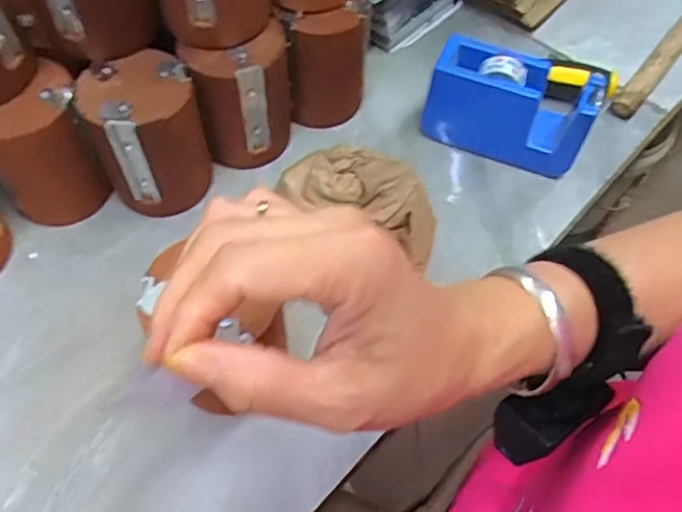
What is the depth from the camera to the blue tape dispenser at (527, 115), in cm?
48.6
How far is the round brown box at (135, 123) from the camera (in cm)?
44.7
